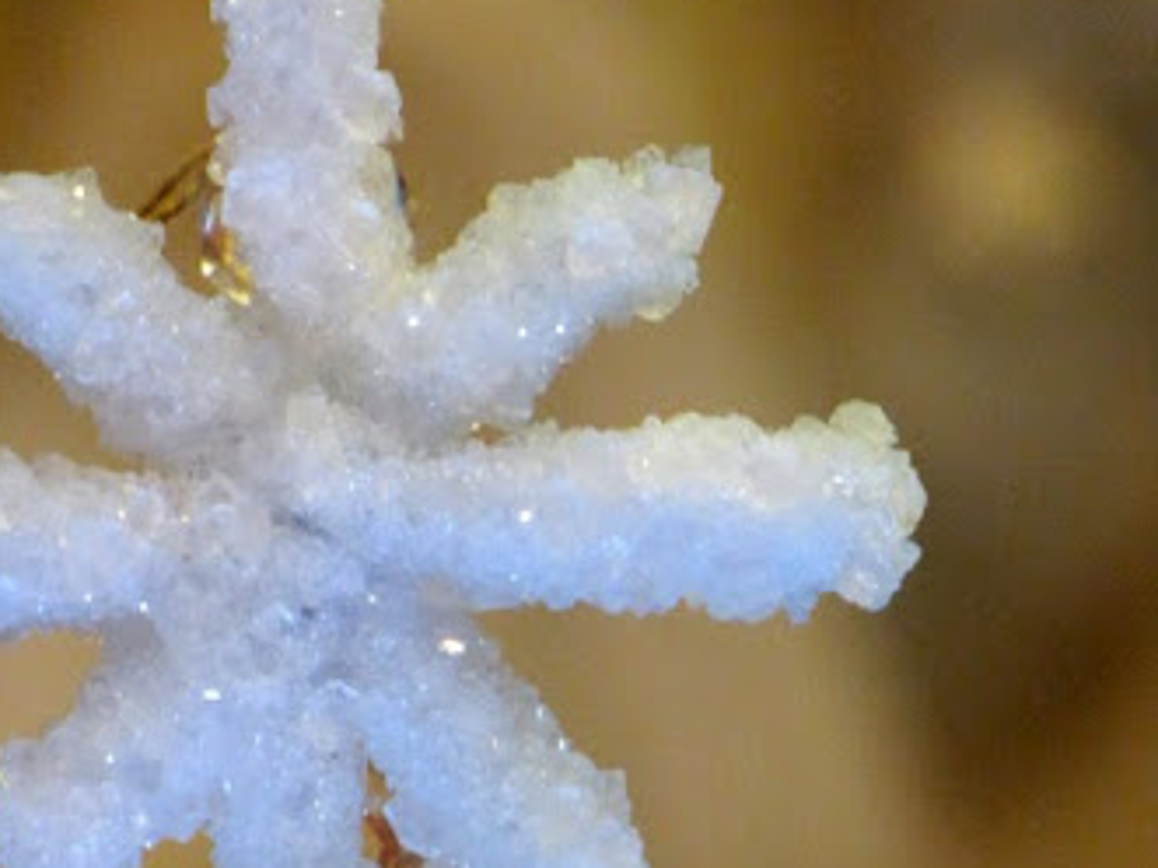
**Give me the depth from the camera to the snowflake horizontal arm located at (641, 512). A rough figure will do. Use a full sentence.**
The camera is separated from the snowflake horizontal arm located at (641, 512) by 244 mm.

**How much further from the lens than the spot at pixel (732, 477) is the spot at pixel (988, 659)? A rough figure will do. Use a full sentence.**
Relative to the spot at pixel (732, 477), the spot at pixel (988, 659) is further back by 101 mm.

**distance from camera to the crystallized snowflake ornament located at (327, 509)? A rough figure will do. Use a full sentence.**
The depth of the crystallized snowflake ornament located at (327, 509) is 245 mm.

